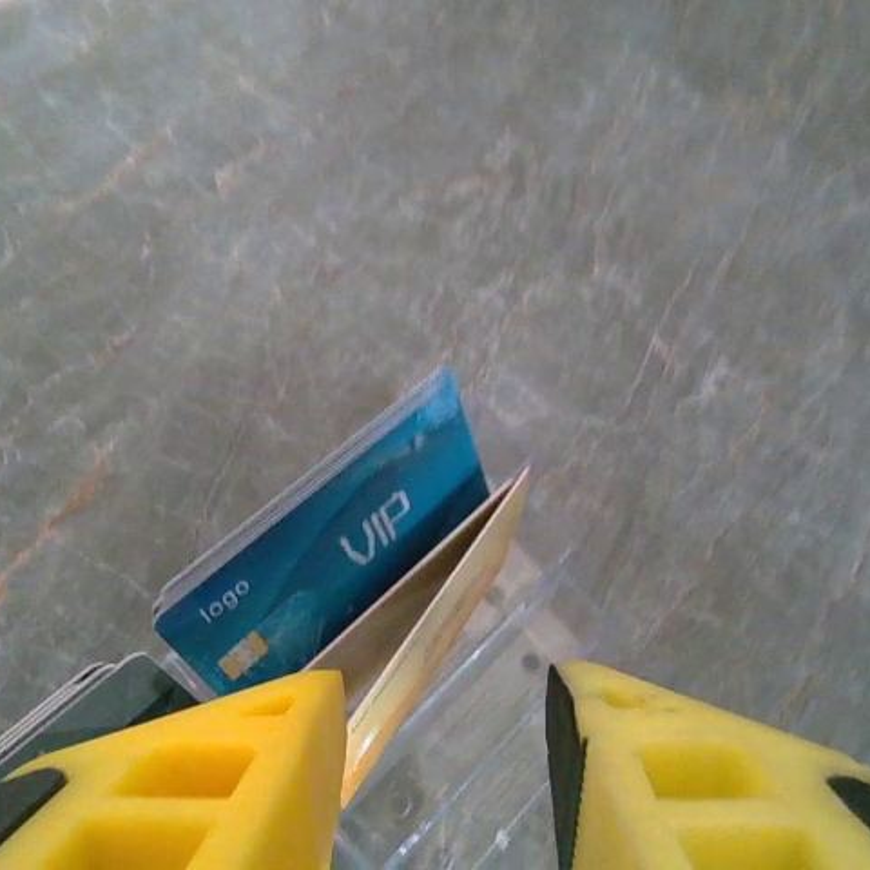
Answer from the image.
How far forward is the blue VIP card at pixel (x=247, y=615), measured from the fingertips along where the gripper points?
5.7 cm
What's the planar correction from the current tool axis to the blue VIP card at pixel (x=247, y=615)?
Left 4.4 cm and down 3.4 cm
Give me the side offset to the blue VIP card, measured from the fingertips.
Left 4.4 cm
